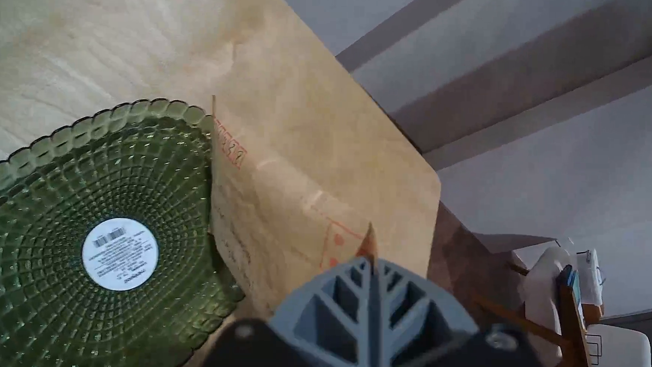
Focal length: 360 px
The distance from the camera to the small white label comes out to 21.1 centimeters.
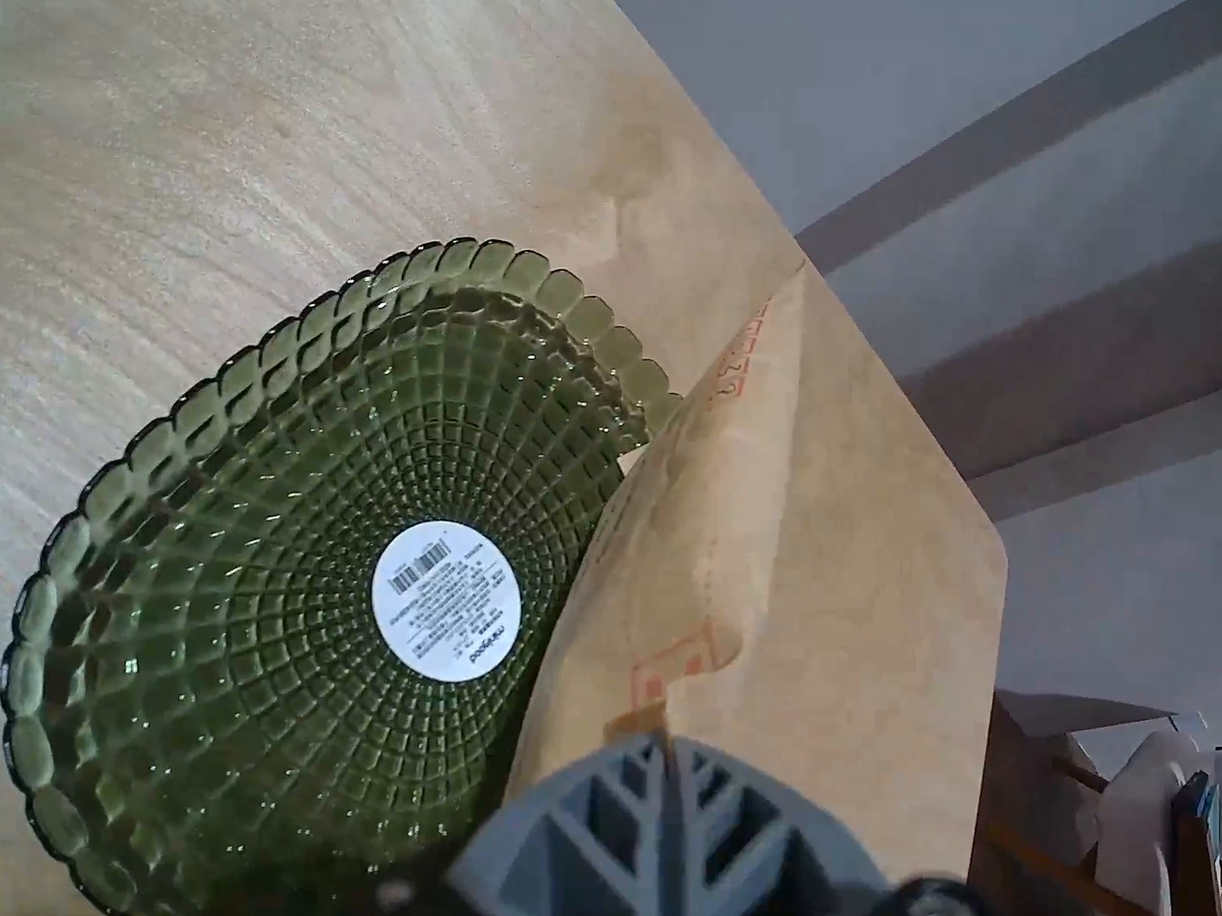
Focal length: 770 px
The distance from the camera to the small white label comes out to 21.0 centimeters.
